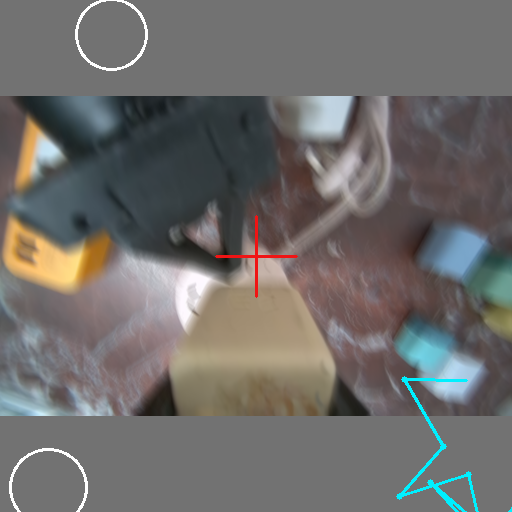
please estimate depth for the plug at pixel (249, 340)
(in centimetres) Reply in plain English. Around 6.3 cm.
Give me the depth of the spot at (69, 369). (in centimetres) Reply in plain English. Estimated at 19.1 cm.
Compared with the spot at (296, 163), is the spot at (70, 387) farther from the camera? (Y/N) Y
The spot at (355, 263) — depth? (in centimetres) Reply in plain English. The camera is 19.5 cm from the spot at (355, 263).
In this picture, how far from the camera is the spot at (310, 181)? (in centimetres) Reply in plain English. The spot at (310, 181) sits about 16.8 cm away.
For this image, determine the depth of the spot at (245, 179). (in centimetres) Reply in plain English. Somewhere near 5.8 cm.
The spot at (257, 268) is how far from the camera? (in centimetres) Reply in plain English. It's roughly 15.2 cm from the lens.
